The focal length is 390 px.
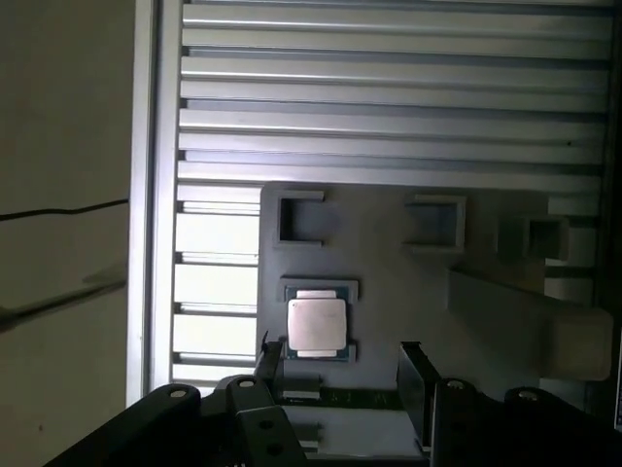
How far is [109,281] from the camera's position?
111.9 centimetres

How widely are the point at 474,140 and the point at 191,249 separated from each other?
0.23 metres

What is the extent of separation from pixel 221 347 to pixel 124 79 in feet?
3.53

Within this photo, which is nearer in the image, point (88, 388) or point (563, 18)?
point (563, 18)

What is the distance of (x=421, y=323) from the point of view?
0.29 meters

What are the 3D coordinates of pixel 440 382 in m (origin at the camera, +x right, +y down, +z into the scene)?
(0.039, 0.043, 0.115)

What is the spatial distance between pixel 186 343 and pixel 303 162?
0.554 ft

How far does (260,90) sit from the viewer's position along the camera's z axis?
11.56 inches

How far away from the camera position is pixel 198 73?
29.4 centimetres

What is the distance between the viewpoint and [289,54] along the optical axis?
0.960 feet

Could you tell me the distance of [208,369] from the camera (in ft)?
0.99

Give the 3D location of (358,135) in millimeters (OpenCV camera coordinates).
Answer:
(35, -78, 294)

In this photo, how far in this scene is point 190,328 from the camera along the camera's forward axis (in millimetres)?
301

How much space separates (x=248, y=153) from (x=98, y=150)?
1.01 m

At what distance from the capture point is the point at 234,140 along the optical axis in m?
0.29

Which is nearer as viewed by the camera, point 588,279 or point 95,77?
point 588,279

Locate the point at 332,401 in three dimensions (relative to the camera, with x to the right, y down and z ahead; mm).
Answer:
(15, 118, 278)

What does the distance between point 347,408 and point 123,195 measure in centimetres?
104.7

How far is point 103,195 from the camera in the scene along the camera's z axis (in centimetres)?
111.3

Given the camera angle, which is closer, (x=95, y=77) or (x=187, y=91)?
(x=187, y=91)

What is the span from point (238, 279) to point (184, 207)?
0.07m
